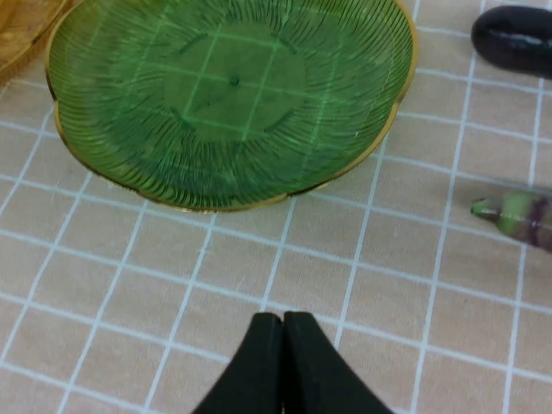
### Report the depth value at the spot at 542,131. Round it. Tell me briefly.
Maybe 36 cm.

### What's the camera depth reading for the spot at 238,133? Round it. Tell me briefly.
That's 37 cm.

### Compute the depth of the spot at 336,207 in camera coordinates. Round it. Tell me briefly.
Roughly 35 cm.

### Tell me how far into the scene the spot at 256,130 sits, measured from the camera. Round it. Tell me briefly.
Looks like 37 cm.

### When you look at this picture and think about how far things are from the camera, which would you say is nearer, the spot at 514,19 or the spot at 290,325? Tell me briefly.
The spot at 290,325 is the nearer one.

### i need the depth for the spot at 534,364
Round it. Tell me briefly.
Roughly 30 cm.

### Taking depth into account, what's the distance between the spot at 336,207 and the spot at 542,131? Round it. Tell me briefly.
Somewhere around 15 cm.

